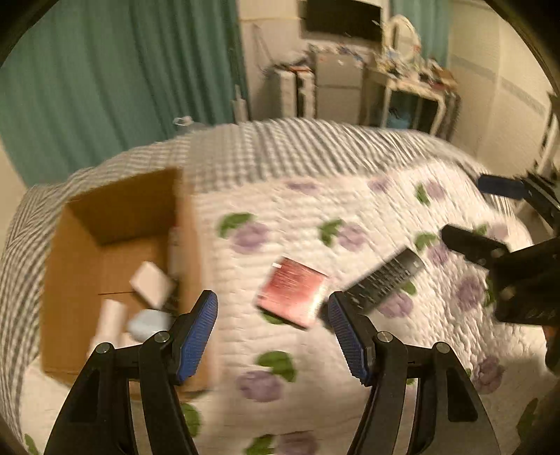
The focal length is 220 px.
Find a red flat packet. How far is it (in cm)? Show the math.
Pixel: (292, 290)
Edge pixels: (266, 280), (320, 305)
Size in the image = sqrt((320 - 266)**2 + (305 - 280)**2) = 60 px
Real size ~ 6.4 cm
Distance = focal length * real size / size in the image = 220 * 6.4 / 60 = 23.5 cm
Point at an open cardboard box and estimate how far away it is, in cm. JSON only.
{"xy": [116, 245], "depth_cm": 26.4}
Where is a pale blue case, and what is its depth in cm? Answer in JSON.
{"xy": [146, 323], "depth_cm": 18.1}
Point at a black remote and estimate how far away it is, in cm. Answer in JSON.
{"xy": [384, 279], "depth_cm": 23.0}
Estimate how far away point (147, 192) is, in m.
0.215
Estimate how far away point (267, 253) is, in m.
0.255
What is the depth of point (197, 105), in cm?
162.0
